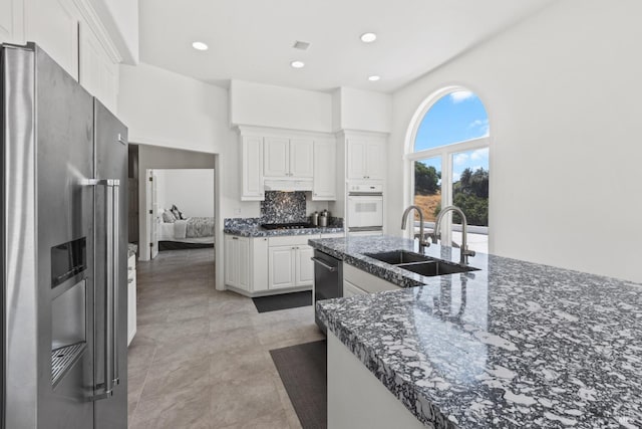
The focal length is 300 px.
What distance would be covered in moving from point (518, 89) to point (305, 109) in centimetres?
264

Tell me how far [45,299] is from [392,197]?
14.3 ft

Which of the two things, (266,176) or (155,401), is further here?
(266,176)

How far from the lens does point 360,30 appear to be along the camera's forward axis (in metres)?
2.92

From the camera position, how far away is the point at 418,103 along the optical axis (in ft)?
13.5

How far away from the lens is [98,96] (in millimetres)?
2020

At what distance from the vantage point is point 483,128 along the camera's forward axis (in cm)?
335

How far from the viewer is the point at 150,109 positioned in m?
3.58

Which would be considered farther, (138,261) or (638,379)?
(138,261)

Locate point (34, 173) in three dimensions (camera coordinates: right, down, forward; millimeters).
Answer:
(-639, -92, 678)

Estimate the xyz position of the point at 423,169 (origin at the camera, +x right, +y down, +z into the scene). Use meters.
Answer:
(1.44, -0.63, 4.25)

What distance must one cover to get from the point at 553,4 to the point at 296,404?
3669mm

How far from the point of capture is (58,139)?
784 mm

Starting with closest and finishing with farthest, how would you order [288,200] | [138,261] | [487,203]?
[487,203] < [288,200] < [138,261]

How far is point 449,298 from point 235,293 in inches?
142

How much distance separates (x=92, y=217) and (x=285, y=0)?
2.34 meters

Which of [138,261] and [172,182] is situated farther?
[172,182]

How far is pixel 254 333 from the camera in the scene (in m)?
2.93

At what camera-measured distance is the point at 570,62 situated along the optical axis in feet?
8.04

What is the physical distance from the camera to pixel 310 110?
4480 millimetres

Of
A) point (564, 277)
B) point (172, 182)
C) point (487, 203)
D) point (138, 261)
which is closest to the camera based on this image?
point (564, 277)

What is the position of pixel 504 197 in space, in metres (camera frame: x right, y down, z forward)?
(1.82, -0.17, 3.03)

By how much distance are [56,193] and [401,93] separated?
4455 millimetres
